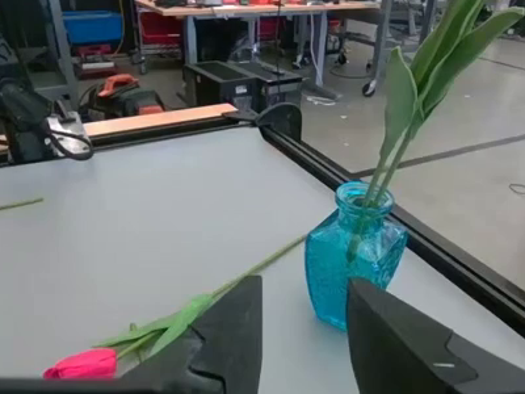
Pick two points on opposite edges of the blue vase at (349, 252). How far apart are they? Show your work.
True span ≈ 7.3 cm
Edge pixels: (313, 229), (390, 278)
Span in the image = √((390 - 313)² + (278 - 229)²) = 91 px
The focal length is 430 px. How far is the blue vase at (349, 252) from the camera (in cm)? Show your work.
Distance = focal length × true span / span in the image = 430 × 7.3 / 91 = 34.5 cm
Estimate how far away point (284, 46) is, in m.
3.918
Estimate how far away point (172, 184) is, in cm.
58.7
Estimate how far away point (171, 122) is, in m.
0.746
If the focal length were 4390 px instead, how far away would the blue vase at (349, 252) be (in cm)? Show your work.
Distance = focal length × true span / span in the image = 4390 × 7.3 / 91 = 352.2 cm
